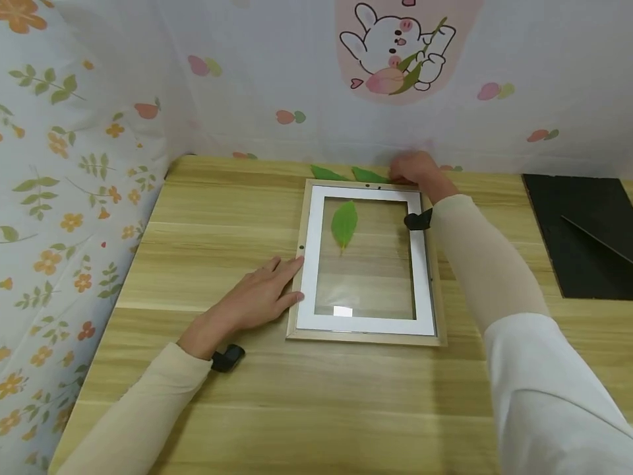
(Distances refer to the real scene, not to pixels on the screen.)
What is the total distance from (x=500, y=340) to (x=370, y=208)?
13.62 inches

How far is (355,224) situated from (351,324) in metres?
0.196

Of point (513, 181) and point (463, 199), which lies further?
point (513, 181)

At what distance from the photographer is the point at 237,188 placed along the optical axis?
617 millimetres

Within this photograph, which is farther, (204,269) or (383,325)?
(204,269)

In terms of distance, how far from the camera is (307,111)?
0.521 m

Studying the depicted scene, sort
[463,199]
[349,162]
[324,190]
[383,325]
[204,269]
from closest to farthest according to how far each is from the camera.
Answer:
1. [463,199]
2. [383,325]
3. [204,269]
4. [324,190]
5. [349,162]

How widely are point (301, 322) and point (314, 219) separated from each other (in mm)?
203

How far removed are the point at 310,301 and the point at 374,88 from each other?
37.7 cm

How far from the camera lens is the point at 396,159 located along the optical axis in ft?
2.065

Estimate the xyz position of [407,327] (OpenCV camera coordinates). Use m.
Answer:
(0.139, 0.152, 0.464)

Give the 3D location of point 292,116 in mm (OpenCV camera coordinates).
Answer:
(-41, -229, 531)

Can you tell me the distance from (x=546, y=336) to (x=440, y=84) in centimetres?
39.4

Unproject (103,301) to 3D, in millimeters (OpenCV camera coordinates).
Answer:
(-339, 113, 513)

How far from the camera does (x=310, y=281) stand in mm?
501

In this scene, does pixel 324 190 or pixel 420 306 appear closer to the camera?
pixel 420 306

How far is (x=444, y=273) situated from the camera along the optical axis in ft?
1.645

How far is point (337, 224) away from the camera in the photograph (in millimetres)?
554

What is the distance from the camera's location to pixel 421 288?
1.629 ft

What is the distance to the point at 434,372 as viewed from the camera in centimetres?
44.3

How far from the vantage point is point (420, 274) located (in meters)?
0.508

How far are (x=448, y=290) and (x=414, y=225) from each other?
127mm

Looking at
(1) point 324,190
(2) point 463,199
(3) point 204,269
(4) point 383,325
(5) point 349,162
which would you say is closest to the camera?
(2) point 463,199
